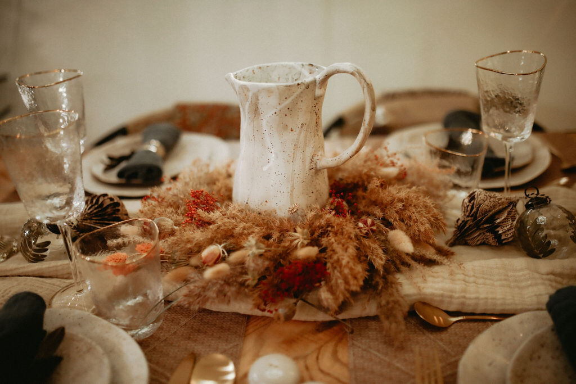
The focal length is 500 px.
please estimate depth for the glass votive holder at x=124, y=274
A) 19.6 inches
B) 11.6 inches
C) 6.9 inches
A
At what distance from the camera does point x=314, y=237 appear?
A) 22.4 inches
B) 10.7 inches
A
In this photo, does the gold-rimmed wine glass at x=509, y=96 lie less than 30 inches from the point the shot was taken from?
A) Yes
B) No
A
